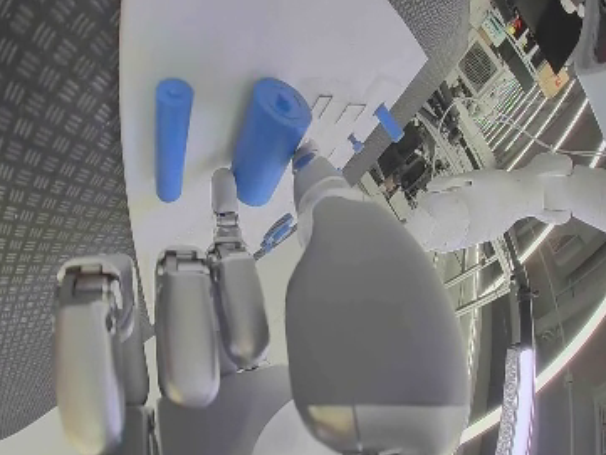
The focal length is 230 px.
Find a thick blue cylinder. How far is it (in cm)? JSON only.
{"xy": [175, 96], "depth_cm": 7.0}
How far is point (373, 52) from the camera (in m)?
0.15
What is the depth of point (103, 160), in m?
0.08
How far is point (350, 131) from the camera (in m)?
0.25
